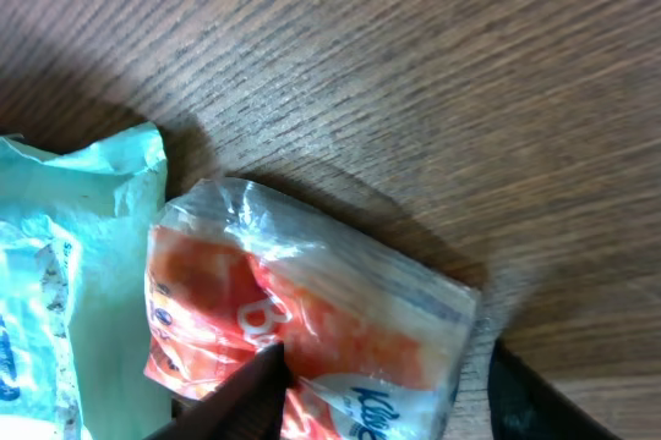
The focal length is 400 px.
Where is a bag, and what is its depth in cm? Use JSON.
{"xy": [267, 276], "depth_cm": 8.3}
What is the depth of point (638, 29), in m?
0.064
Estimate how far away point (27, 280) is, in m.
0.095
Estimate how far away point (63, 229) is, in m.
0.092
